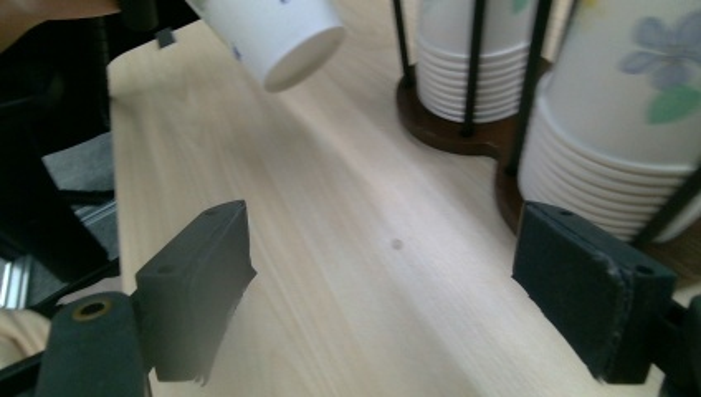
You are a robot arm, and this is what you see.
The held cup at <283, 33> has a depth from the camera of 163 mm.
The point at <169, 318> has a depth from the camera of 62 mm.
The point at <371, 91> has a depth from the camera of 279 mm.
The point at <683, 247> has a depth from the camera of 150 mm.
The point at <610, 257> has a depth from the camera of 64 mm.
